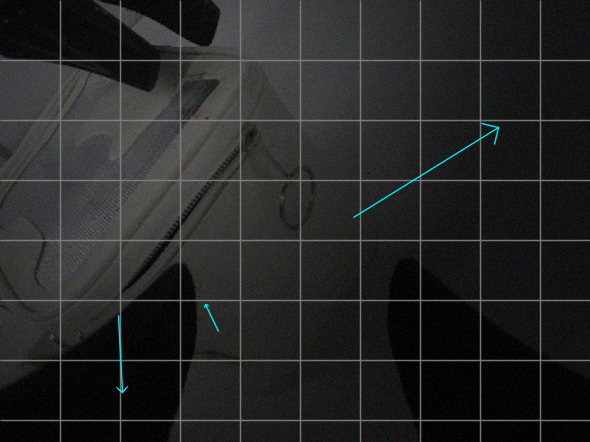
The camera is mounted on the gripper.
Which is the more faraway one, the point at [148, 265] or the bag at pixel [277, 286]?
the bag at pixel [277, 286]
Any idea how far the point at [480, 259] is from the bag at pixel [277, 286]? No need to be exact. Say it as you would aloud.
twelve centimetres
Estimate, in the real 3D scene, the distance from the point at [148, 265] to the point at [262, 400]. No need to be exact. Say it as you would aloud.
fifteen centimetres
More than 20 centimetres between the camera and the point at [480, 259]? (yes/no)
yes
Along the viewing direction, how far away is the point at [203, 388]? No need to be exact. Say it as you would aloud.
thirty-two centimetres
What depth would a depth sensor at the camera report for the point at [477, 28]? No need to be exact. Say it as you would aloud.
thirty-seven centimetres
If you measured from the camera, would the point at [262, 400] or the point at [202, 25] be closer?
the point at [202, 25]
